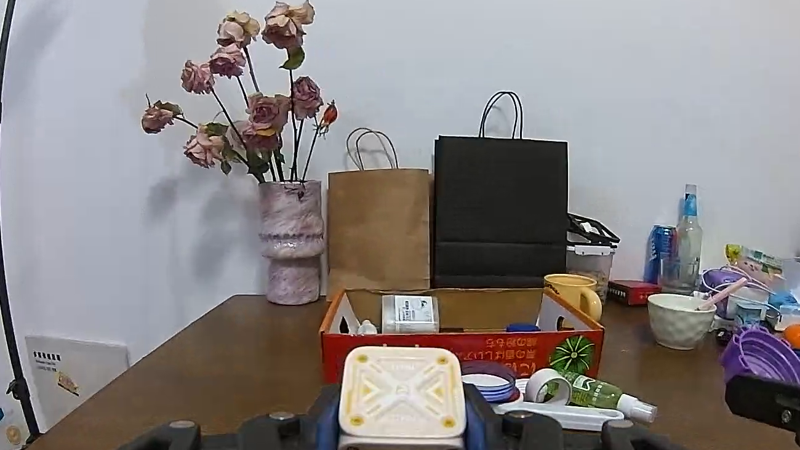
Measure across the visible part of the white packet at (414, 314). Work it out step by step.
True size ~ 8.4 cm
Opposite edges: (381, 314), (438, 314)
Size in the image = 438 - 381 = 57 px
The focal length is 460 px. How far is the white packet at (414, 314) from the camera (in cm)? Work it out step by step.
Depth = focal length * true size / size in the image = 460 * 8.4 / 57 = 67.8 cm
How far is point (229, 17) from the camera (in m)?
0.679
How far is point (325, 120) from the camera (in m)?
0.723
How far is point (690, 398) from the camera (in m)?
0.463
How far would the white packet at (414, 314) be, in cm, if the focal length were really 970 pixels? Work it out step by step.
Depth = focal length * true size / size in the image = 970 * 8.4 / 57 = 142.9 cm
